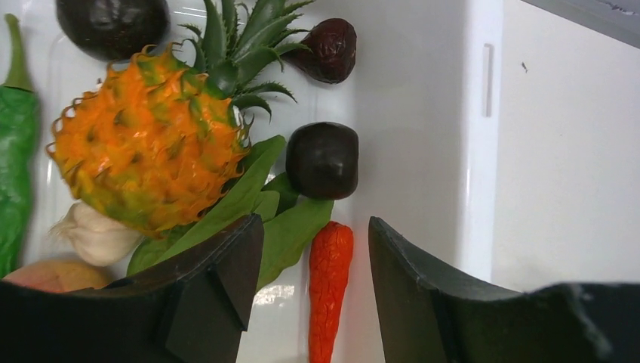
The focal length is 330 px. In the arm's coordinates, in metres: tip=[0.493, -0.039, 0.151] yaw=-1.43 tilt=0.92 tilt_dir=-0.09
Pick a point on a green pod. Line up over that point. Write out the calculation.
Green pod: at (19, 101)
Going straight down, the gripper lands at: (280, 206)
Gap right in the picture: about -0.172 m
Gap up in the picture: about 0.072 m
Picture right, in the arm's axes = (cos(yaw), sin(yaw)) = (cos(-1.43), sin(-1.43)) = (0.140, -0.990)
Picture up, in the arm's axes = (-sin(yaw), cos(yaw)) = (0.990, 0.140)
Move = gap right * picture right + gap up * picture up = -0.172 * (0.140, -0.990) + 0.072 * (0.990, 0.140) = (0.047, 0.180) m
New position = tip + move = (0.493, -0.039) + (0.047, 0.180) = (0.540, 0.141) m
Length of the move = sqrt(0.047^2 + 0.180^2) = 0.186 m
Already lined up (within 0.02 m)? 0.186 >= 0.02, so no
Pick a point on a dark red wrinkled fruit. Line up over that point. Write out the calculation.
Dark red wrinkled fruit: at (327, 63)
Going straight down, the gripper lands at: (280, 206)
Gap right in the picture: about 0.036 m
Gap up in the picture: about 0.111 m
Picture right, in the arm's axes = (cos(yaw), sin(yaw)) = (cos(-1.43), sin(-1.43)) = (0.140, -0.990)
Picture up, in the arm's axes = (-sin(yaw), cos(yaw)) = (0.990, 0.140)
Move = gap right * picture right + gap up * picture up = 0.036 * (0.140, -0.990) + 0.111 * (0.990, 0.140) = (0.115, -0.020) m
New position = tip + move = (0.493, -0.039) + (0.115, -0.020) = (0.608, -0.059) m
Length of the move = sqrt(0.115^2 + (-0.020)^2) = 0.117 m
Already lined up (within 0.02 m)? 0.117 >= 0.02, so no
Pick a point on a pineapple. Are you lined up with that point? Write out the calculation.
Pineapple: at (149, 147)
Going straight down, the gripper lands at: (280, 206)
Gap right in the picture: about -0.077 m
Gap up in the picture: about 0.036 m
Picture right, in the arm's axes = (cos(yaw), sin(yaw)) = (cos(-1.43), sin(-1.43)) = (0.140, -0.990)
Picture up, in the arm's axes = (-sin(yaw), cos(yaw)) = (0.990, 0.140)
Move = gap right * picture right + gap up * picture up = -0.077 * (0.140, -0.990) + 0.036 * (0.990, 0.140) = (0.025, 0.081) m
New position = tip + move = (0.493, -0.039) + (0.025, 0.081) = (0.518, 0.042) m
Length of the move = sqrt(0.025^2 + 0.081^2) = 0.085 m
Lined up (within 0.02 m)? 0.085 >= 0.02, so no
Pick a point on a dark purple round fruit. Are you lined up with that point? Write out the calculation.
Dark purple round fruit: at (323, 147)
Going straight down, the gripper lands at: (280, 206)
Gap right in the picture: about 0.029 m
Gap up in the picture: about 0.044 m
Picture right, in the arm's axes = (cos(yaw), sin(yaw)) = (cos(-1.43), sin(-1.43)) = (0.140, -0.990)
Picture up, in the arm's axes = (-sin(yaw), cos(yaw)) = (0.990, 0.140)
Move = gap right * picture right + gap up * picture up = 0.029 * (0.140, -0.990) + 0.044 * (0.990, 0.140) = (0.048, -0.023) m
New position = tip + move = (0.493, -0.039) + (0.048, -0.023) = (0.541, -0.062) m
Length of the move = sqrt(0.048^2 + (-0.023)^2) = 0.053 m
Lined up (within 0.02 m)? 0.053 >= 0.02, so no
